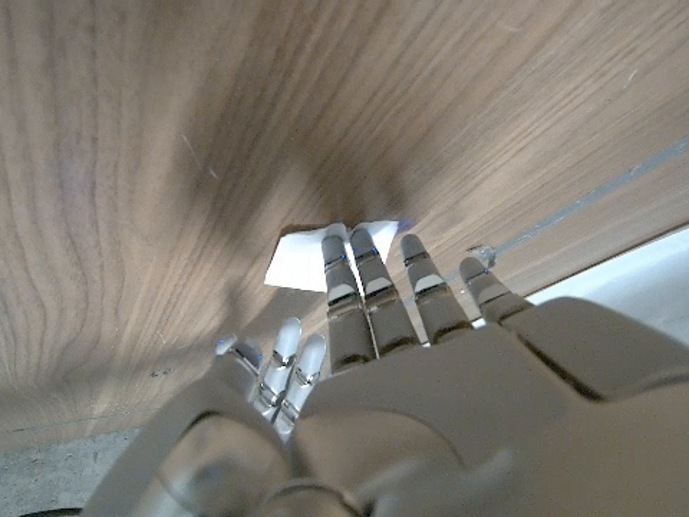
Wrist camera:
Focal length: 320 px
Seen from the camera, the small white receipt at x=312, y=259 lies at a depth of 19.9 centimeters.
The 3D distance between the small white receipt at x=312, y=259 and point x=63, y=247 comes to 12.0 centimeters.
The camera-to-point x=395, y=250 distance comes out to 22.1 centimeters.
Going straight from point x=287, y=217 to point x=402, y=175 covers 6.0 centimeters.
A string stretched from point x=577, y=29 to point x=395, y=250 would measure 13.6 centimeters.
